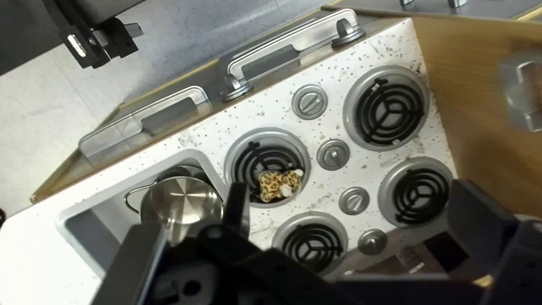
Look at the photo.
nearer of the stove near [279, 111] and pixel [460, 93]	Pixel [460, 93].
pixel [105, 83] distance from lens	1.03 meters.
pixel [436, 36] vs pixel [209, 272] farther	Pixel [436, 36].
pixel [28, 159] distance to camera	1.09 meters.
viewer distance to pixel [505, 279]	0.09 meters.
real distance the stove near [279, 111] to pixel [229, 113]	0.07 meters.
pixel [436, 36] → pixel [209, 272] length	0.44 meters.
